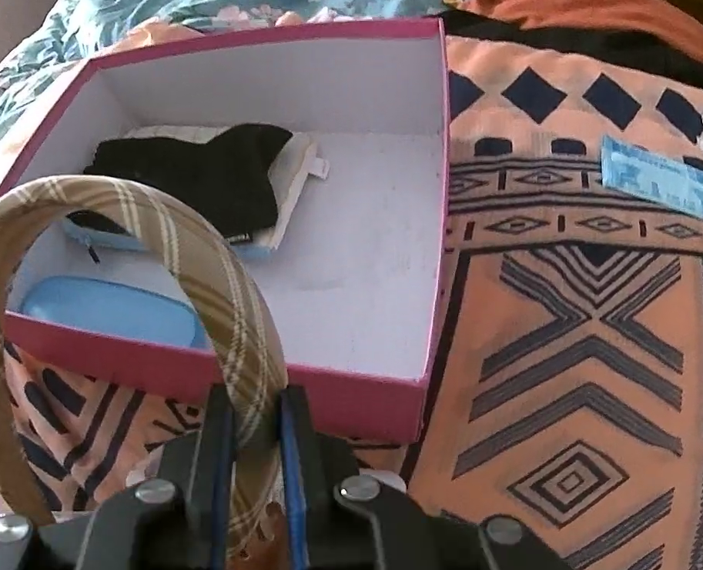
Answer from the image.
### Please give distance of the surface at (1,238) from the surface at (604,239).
13.6 inches

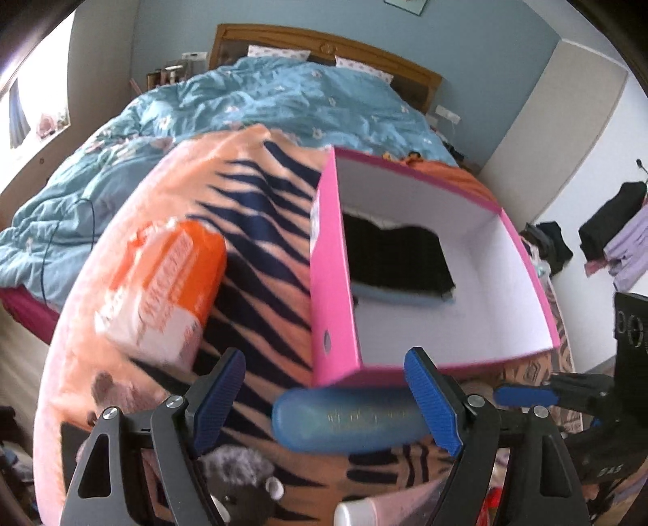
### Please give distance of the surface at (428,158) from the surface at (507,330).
34.9 inches

